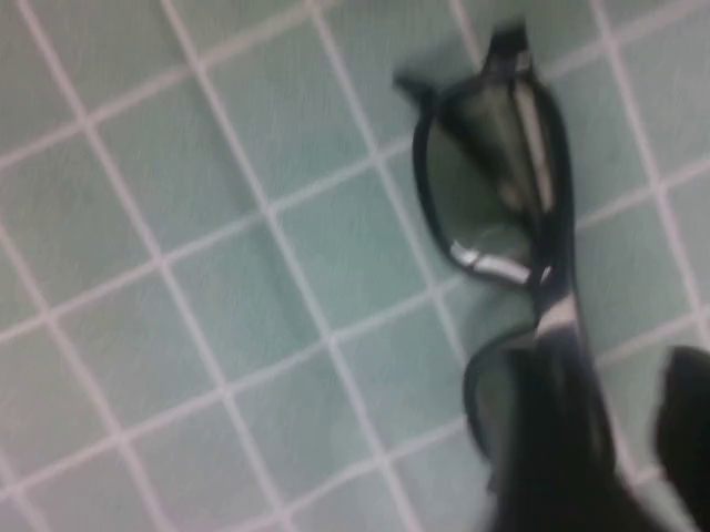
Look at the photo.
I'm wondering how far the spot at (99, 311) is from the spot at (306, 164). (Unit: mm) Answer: ~86mm
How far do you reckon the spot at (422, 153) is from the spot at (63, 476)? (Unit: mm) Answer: ~168mm
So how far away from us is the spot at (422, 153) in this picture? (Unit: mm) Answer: ~220mm
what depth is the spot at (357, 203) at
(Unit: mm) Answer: ~224mm
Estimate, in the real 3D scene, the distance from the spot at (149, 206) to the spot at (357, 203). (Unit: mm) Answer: ~68mm
